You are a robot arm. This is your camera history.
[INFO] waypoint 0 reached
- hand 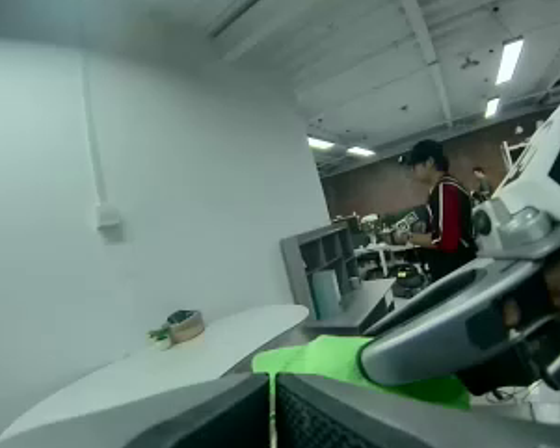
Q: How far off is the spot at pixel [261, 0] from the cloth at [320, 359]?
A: about 7.2 ft
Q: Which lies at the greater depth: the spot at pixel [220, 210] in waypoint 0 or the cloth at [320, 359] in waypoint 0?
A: the spot at pixel [220, 210] in waypoint 0
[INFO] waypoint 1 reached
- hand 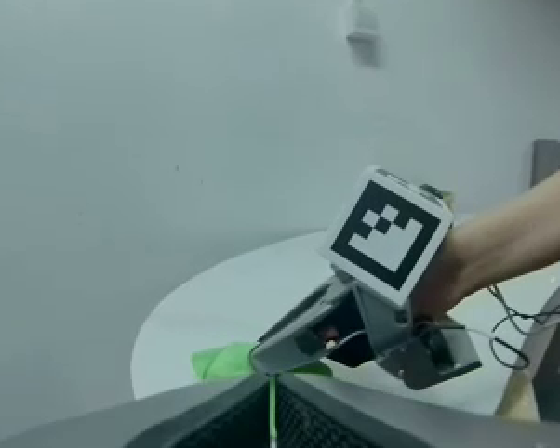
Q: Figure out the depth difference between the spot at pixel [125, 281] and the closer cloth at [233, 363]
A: about 1.3 ft
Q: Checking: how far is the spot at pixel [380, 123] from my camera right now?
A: about 2.7 ft
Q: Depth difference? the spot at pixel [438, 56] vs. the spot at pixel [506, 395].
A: about 2.0 ft
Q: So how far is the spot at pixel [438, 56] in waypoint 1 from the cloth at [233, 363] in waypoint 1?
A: about 3.6 ft
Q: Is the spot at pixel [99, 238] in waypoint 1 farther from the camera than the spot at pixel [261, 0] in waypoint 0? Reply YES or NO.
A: NO
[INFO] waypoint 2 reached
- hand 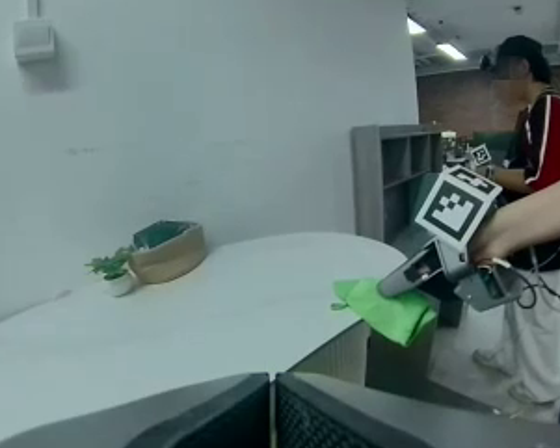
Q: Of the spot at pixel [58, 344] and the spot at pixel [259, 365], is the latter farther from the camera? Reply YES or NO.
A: NO
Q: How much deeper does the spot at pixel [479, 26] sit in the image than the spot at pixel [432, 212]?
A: about 10.1 ft
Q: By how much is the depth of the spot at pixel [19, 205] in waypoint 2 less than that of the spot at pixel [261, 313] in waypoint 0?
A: 2.7 ft
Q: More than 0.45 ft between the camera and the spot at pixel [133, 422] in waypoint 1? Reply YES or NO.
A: NO
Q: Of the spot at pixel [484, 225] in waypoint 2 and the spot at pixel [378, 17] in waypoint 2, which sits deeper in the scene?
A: the spot at pixel [378, 17] in waypoint 2
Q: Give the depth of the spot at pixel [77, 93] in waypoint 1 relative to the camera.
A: about 1.7 ft
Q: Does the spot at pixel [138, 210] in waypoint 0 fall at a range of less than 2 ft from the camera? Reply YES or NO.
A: NO
